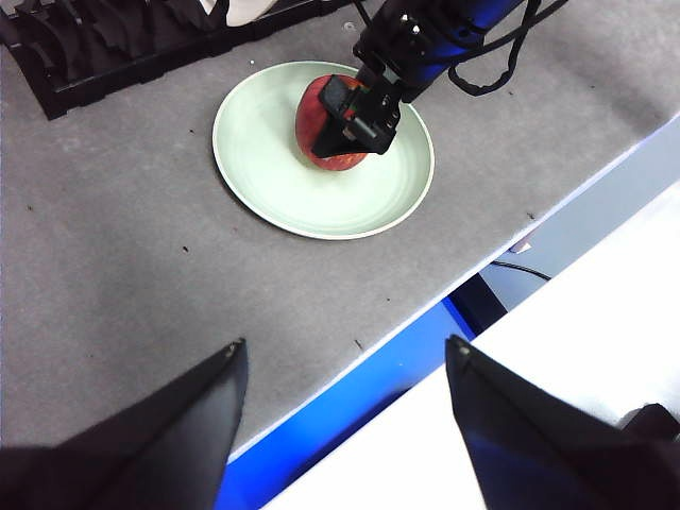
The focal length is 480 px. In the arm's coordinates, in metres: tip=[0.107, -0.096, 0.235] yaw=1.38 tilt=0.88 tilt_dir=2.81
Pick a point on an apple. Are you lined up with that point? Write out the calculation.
Apple: pixel (310, 117)
Spot straight below the gripper: (293, 458)
Gap right in the image ≈ -0.002 m
Gap up in the image ≈ 0.253 m
Image right, in the arm's axes = (cos(yaw), sin(yaw)) = (cos(1.38), sin(1.38)) = (0.190, 0.982)
Image up, in the arm's axes = (-sin(yaw), cos(yaw)) = (-0.982, 0.190)
Move = gap right × image right + gap up × image up = -0.002 × (0.190, 0.982) + 0.253 × (-0.982, 0.190) = (-0.249, 0.046) m
New position = tip + move = (0.107, -0.096) + (-0.249, 0.046) = (-0.142, -0.050) m
Distance to move = √((-0.249)² + 0.046²) = 0.253 m
Lined up (within 0.02 m)? 0.253 ≥ 0.02, so no
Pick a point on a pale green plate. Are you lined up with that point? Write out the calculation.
Pale green plate: pixel (310, 201)
Spot straight below the gripper: (293, 458)
Gap right in the image ≈ 0.004 m
Gap up in the image ≈ 0.211 m
Image right, in the arm's axes = (cos(yaw), sin(yaw)) = (cos(1.38), sin(1.38)) = (0.190, 0.982)
Image up, in the arm's axes = (-sin(yaw), cos(yaw)) = (-0.982, 0.190)
Move = gap right × image right + gap up × image up = 0.004 × (0.190, 0.982) + 0.211 × (-0.982, 0.190) = (-0.206, 0.044) m
New position = tip + move = (0.107, -0.096) + (-0.206, 0.044) = (-0.099, -0.052) m
Distance to move = √((-0.206)² + 0.044²) = 0.211 m
Lined up (within 0.02 m)? 0.211 ≥ 0.02, so no
